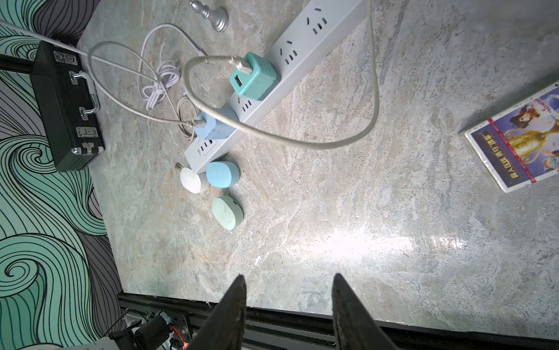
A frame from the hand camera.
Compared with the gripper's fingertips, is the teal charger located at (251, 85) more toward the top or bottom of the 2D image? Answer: Top.
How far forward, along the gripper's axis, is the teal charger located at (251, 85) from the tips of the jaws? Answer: 17.6 centimetres.
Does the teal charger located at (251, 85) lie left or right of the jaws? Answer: Left.
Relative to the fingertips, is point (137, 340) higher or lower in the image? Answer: Lower.
